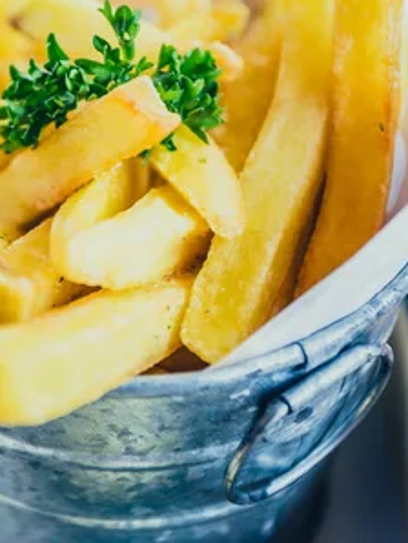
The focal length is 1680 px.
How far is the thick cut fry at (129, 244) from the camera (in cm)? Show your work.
Edge pixels: (71, 280), (191, 209)
Real size ≈ 2.3 cm
Apparent size = √((191 − 71)² + (280 − 209)²) = 139 px
Distance = focal length × real size ÷ apparent size = 1680 × 2.3 ÷ 139 = 27.8 cm
